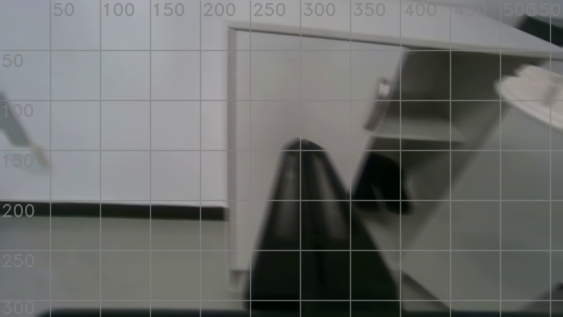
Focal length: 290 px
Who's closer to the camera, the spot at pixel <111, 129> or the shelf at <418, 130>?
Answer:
the shelf at <418, 130>
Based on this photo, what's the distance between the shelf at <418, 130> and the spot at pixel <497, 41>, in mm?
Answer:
176 millimetres
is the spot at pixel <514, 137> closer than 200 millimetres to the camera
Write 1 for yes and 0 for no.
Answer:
0
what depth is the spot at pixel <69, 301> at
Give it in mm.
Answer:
655 millimetres
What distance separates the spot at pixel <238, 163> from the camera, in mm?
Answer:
408 millimetres
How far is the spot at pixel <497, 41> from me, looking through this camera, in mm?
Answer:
341 millimetres
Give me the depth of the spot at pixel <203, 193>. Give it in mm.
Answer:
774 millimetres
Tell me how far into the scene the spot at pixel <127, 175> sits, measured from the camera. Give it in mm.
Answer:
718 millimetres
